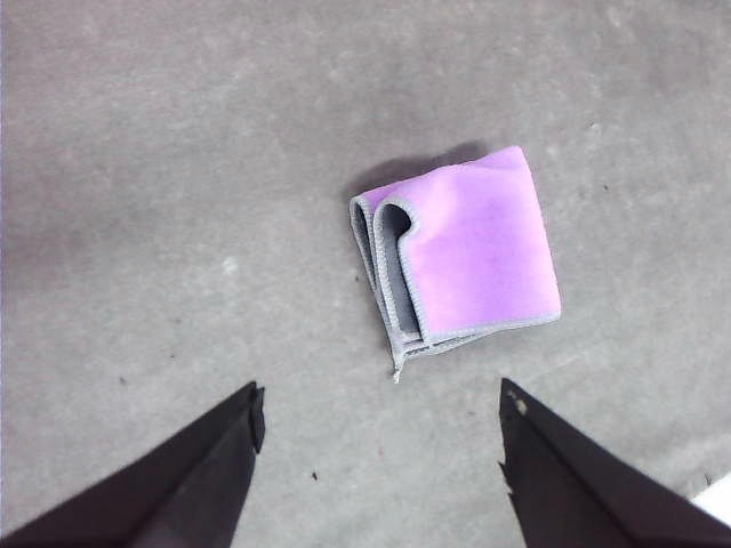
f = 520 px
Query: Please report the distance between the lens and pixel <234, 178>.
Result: ~32 cm
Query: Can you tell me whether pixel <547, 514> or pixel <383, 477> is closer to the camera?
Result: Pixel <547, 514>
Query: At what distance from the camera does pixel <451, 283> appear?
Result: ~35 cm
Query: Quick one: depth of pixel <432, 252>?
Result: ~34 cm
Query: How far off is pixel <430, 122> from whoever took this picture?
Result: ~37 cm
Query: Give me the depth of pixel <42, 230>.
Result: ~29 cm
